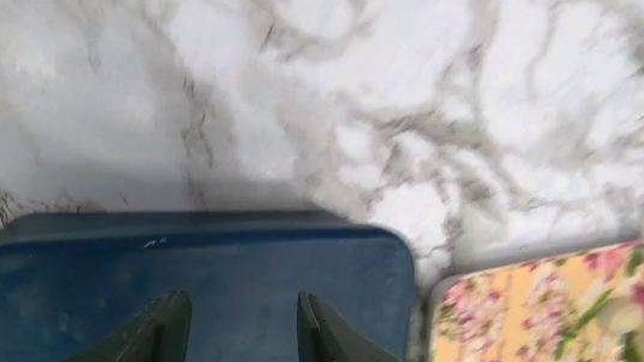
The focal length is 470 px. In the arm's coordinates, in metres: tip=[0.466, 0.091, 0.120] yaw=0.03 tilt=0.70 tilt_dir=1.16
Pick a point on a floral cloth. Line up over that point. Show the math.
Floral cloth: pixel (561, 316)
Going straight down, the gripper lands at: (212, 269)
Gap right in the picture ≈ 0.273 m
Gap up in the picture ≈ -0.083 m
Picture right, in the arm's axes = (cos(yaw), sin(yaw)) = (cos(0.03), sin(0.03)) = (1.000, 0.030)
Picture up, in the arm's axes = (-sin(yaw), cos(yaw)) = (-0.030, 1.000)
Move = gap right × picture right + gap up × picture up = 0.273 × (1.000, 0.030) + (-0.083) × (-0.030, 1.000) = (0.275, -0.075) m
New position = tip + move = (0.466, 0.091) + (0.275, -0.075) = (0.741, 0.016) m
Length of the move = √(0.275² + (-0.075)²) = 0.285 m
Lined up to begin with (within 0.02 m)? 0.285 ≥ 0.02, so no
